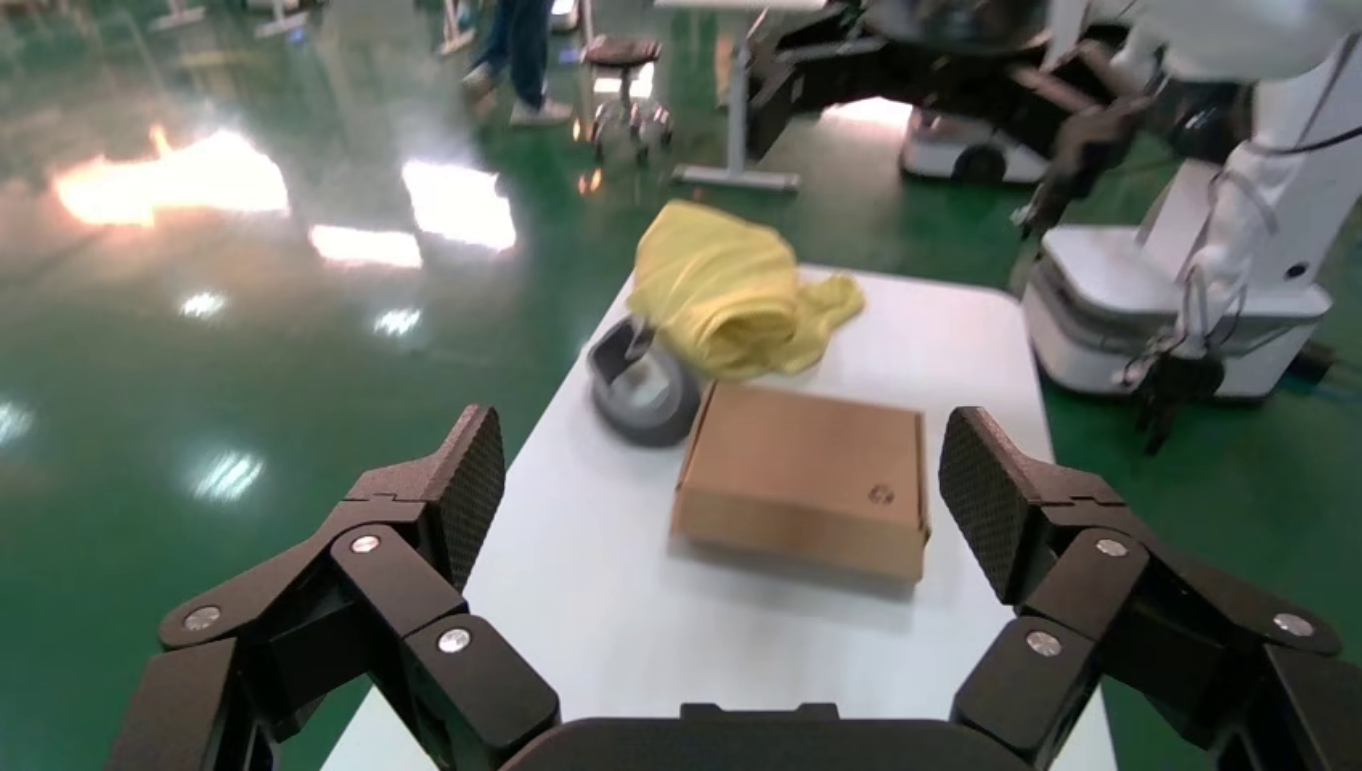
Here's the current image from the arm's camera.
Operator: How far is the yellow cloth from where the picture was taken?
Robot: Its depth is about 92.0cm.
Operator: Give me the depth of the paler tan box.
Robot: About 69.0cm from the camera.
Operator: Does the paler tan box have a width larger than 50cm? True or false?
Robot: false
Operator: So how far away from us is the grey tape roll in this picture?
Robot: Maybe 80.9cm.
